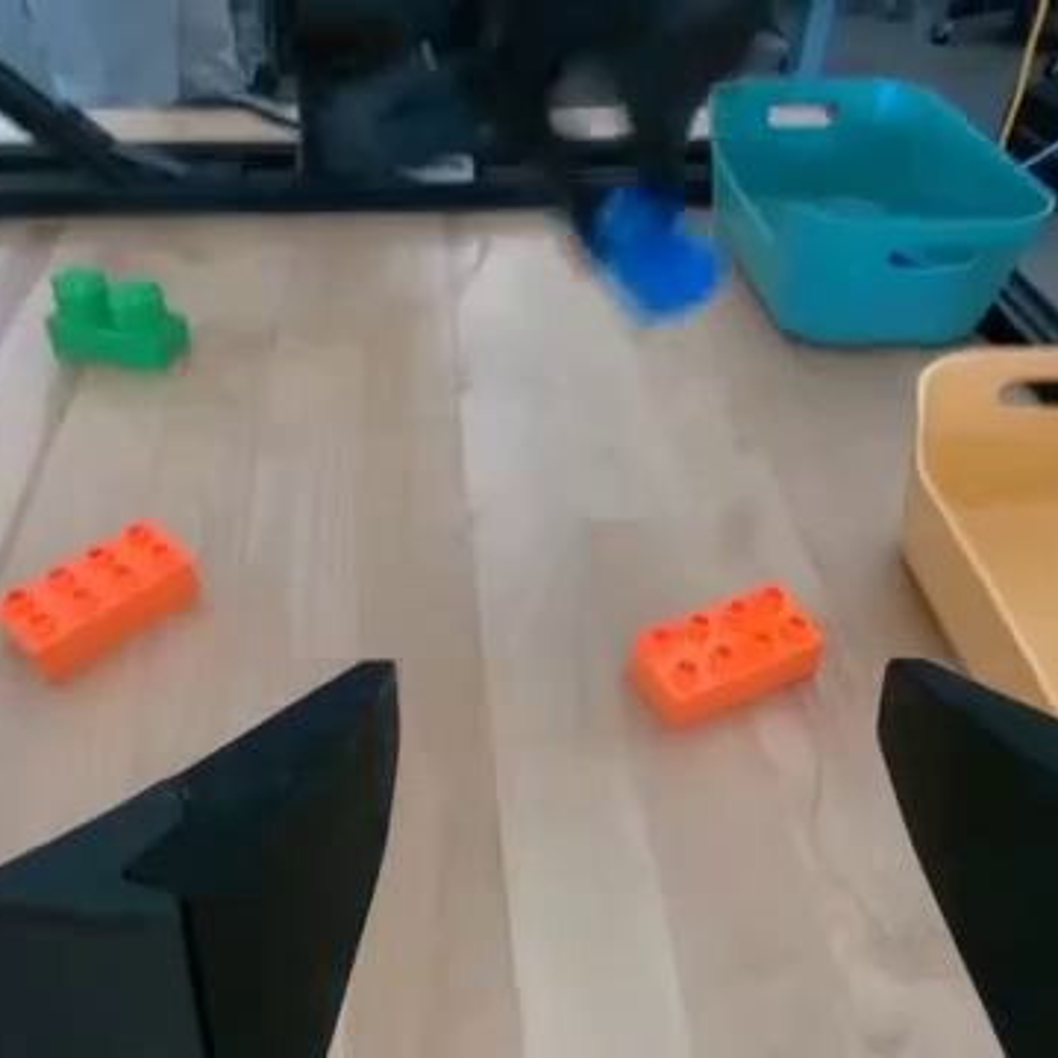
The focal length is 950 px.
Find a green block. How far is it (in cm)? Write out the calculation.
Position in the image: (116, 327)
Opposite edges: (55, 311), (186, 328)
Size in the image = sqrt((186 - 55)^2 + (328 - 311)^2) = 132 px
Real size: about 6.2 cm
Depth = focal length * real size / size in the image = 950 * 6.2 / 132 = 44.6 cm
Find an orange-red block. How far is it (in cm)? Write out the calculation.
Position in the image: (742, 648)
Opposite edges: (640, 686), (811, 623)
Size in the image = sqrt((811 - 640)^2 + (686 - 623)^2) = 182 px
Real size: about 6.7 cm
Depth = focal length * real size / size in the image = 950 * 6.7 / 182 = 35.0 cm
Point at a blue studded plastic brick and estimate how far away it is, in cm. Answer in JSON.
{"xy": [656, 260], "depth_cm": 36.0}
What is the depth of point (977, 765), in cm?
8.5
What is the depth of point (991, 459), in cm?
38.9
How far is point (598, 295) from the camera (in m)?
0.538
